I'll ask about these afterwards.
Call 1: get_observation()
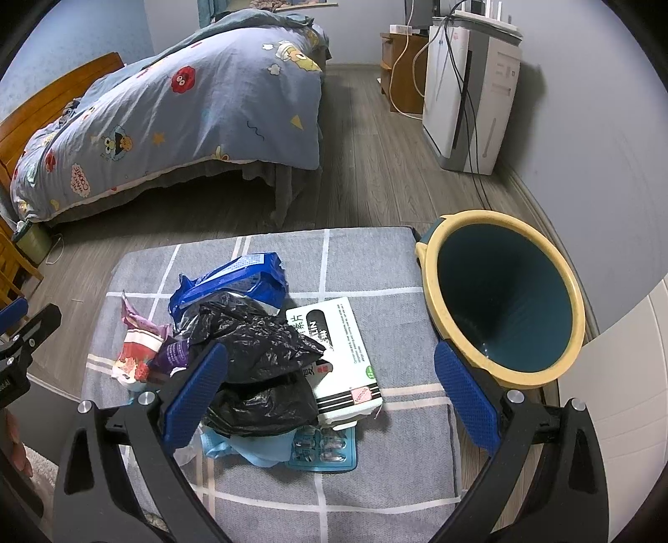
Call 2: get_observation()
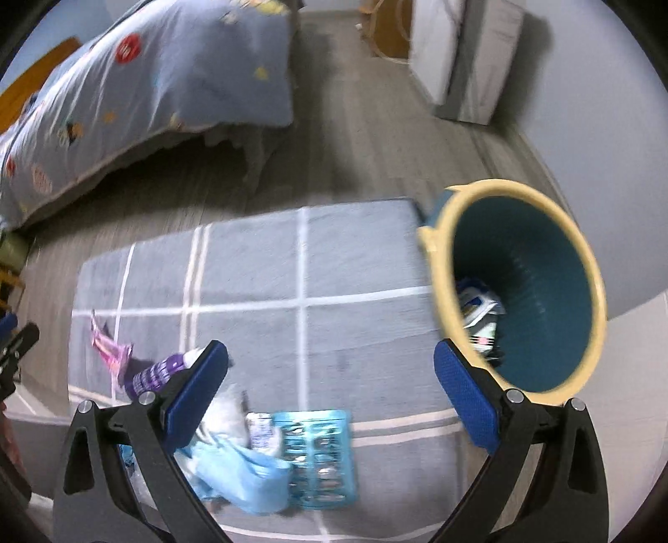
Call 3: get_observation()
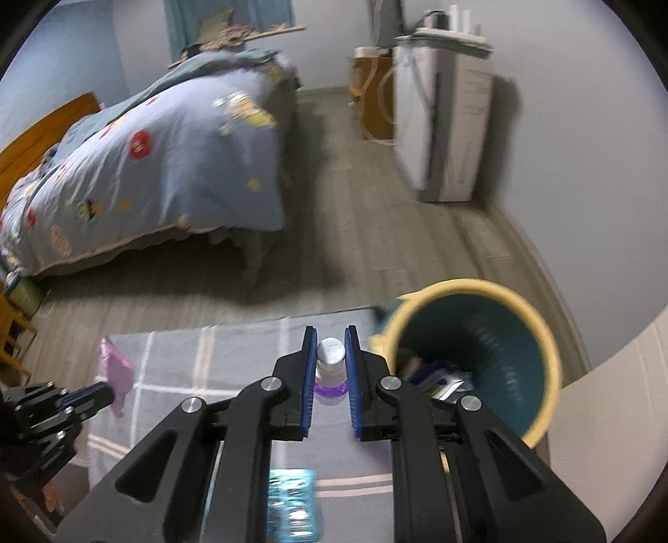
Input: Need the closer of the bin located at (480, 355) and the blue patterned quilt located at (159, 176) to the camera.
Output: The bin
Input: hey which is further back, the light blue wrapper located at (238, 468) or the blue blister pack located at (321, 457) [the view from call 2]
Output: The blue blister pack
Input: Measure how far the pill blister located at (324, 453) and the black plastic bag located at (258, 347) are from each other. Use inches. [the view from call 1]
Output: 5in
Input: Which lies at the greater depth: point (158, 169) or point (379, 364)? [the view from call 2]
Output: Point (158, 169)
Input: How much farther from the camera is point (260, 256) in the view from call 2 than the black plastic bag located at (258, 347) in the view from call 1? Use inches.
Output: 2in
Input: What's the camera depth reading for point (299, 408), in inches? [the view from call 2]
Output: 8in
